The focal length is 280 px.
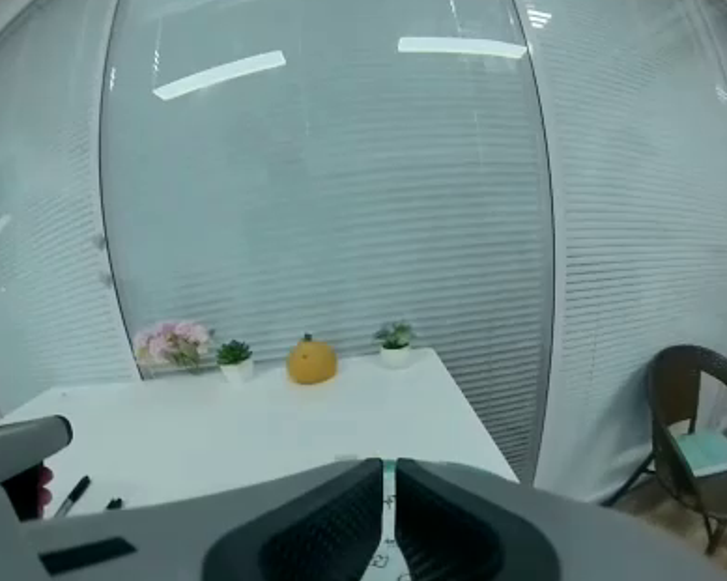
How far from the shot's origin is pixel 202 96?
1.831 feet

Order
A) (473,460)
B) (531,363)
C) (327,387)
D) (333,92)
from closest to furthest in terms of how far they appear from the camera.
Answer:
(473,460), (327,387), (333,92), (531,363)

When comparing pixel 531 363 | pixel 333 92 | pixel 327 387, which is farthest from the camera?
pixel 531 363

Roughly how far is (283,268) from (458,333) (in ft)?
1.386

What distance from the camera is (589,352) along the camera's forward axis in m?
0.614

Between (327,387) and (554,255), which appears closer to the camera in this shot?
(327,387)

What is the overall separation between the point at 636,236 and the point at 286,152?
89.5 centimetres

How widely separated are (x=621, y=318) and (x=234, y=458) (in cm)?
94.0

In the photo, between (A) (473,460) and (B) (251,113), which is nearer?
(A) (473,460)

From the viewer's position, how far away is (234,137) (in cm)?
57.2

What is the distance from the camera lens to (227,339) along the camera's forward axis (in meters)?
0.634

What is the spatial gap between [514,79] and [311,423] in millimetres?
820

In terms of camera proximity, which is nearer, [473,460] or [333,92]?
[473,460]

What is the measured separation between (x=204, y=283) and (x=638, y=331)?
1174 millimetres

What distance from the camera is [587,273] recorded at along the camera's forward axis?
58.2 cm

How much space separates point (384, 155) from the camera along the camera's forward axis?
22.47 inches

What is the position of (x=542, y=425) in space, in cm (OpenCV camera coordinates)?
(50.8, 37.5, 65.0)

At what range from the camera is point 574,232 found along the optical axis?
568 millimetres

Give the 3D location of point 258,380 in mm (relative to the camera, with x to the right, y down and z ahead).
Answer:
(-219, 181, 549)

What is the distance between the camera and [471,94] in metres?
0.541

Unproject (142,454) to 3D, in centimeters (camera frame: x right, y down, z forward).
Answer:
(-33.9, 23.5, 32.6)

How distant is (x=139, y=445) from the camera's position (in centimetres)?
34.9

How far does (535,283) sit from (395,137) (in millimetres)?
456
